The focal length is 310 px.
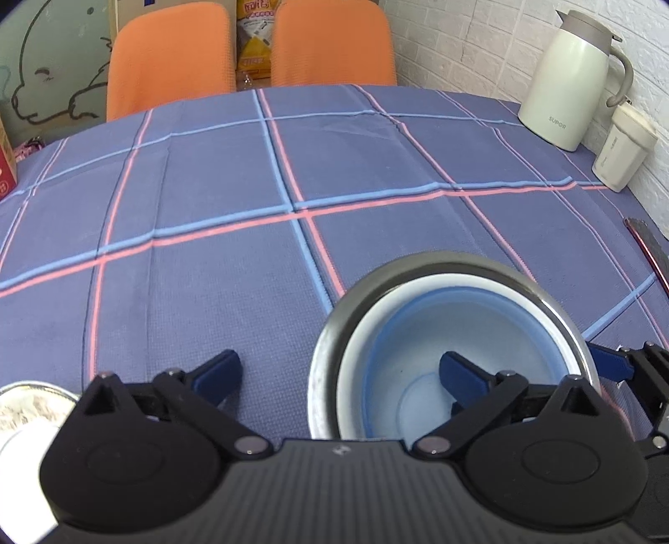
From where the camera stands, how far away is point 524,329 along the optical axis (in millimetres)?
131

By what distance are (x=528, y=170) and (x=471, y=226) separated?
0.584 ft

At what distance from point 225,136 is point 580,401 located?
348 mm

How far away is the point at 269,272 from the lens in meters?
0.188

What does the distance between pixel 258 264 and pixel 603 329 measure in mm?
273

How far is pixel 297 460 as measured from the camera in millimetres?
56

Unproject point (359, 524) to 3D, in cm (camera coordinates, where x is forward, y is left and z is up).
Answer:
(4.0, -0.2, -4.1)

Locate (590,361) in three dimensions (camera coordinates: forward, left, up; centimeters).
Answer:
(11.2, -11.8, -4.0)

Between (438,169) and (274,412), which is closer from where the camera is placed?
(274,412)

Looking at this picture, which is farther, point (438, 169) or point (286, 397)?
point (438, 169)

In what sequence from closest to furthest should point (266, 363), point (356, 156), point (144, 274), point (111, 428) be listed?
point (111, 428), point (266, 363), point (144, 274), point (356, 156)

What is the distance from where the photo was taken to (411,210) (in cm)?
24.0

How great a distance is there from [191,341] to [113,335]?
0.178 feet

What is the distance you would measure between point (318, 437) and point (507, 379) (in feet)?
0.218

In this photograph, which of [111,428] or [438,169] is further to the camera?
[438,169]

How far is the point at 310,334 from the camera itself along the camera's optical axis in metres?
0.167

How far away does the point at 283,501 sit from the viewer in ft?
0.145

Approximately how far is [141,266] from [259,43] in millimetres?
1098

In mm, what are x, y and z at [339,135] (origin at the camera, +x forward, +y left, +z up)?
(303, 6, 149)

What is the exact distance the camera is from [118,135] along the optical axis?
0.928ft

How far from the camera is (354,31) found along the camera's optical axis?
2.261 ft

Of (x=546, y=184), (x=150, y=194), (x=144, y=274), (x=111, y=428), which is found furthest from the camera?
(x=546, y=184)

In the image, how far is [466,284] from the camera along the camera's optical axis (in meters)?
0.135
